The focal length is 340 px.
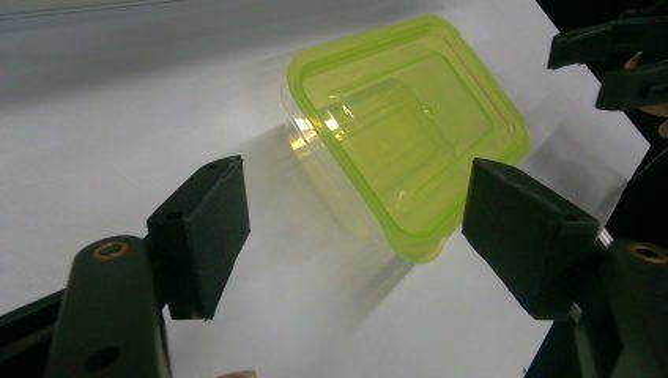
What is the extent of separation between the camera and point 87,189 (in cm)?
14.3

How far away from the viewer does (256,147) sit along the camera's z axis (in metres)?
0.19

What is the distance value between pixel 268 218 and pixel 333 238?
0.04 meters

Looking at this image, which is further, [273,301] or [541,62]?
[541,62]

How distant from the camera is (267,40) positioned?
0.725ft

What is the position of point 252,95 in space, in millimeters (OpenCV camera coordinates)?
(-48, -55, 201)

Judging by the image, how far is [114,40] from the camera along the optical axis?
0.568 ft

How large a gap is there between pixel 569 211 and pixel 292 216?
133mm

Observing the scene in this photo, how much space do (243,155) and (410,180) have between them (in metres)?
0.11

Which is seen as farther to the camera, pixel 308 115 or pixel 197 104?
pixel 197 104

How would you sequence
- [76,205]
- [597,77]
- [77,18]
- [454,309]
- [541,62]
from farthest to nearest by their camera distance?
[597,77], [541,62], [454,309], [77,18], [76,205]

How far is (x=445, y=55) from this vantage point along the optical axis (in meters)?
0.23

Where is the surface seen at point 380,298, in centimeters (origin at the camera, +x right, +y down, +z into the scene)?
(2.5, 6.0, 18.8)

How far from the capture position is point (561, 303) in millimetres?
78

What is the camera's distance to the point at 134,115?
0.539 ft

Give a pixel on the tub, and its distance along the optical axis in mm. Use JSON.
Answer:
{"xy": [402, 118], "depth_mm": 246}

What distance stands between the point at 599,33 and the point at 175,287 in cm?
31.2

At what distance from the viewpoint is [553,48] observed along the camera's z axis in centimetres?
25.5
